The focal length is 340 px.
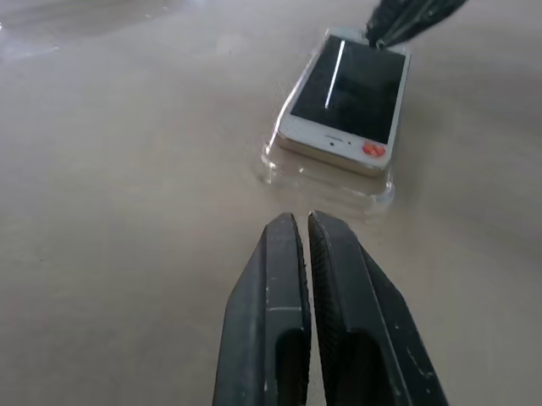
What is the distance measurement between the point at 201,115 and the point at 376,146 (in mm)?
86

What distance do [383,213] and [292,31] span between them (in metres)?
0.163

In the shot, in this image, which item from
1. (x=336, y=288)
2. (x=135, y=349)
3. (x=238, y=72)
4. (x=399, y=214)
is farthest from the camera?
(x=238, y=72)

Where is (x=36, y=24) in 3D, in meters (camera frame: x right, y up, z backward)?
(-0.138, 0.106, -0.195)

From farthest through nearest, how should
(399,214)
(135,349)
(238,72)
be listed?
(238,72) > (399,214) > (135,349)

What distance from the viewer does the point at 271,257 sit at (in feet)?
0.233

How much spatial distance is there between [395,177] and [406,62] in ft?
0.323

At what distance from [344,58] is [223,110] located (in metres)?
0.087

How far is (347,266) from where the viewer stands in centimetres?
6.9

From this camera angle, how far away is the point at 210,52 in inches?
7.98

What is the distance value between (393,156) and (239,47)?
0.120m

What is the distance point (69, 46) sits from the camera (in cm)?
18.7

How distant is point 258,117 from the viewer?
16.9cm

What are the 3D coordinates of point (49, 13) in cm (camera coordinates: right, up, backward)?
(-13.8, 11.8, -20.6)

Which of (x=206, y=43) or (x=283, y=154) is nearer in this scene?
(x=283, y=154)

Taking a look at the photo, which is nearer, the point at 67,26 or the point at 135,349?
the point at 135,349

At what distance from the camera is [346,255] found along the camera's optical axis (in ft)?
0.236

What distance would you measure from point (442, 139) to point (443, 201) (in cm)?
4.8

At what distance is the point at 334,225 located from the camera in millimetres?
84

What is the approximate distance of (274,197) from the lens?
141 mm

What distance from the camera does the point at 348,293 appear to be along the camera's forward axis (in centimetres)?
6.3

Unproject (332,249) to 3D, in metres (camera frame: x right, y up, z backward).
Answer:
(0.013, -0.010, -0.074)

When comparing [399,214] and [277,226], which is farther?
[399,214]
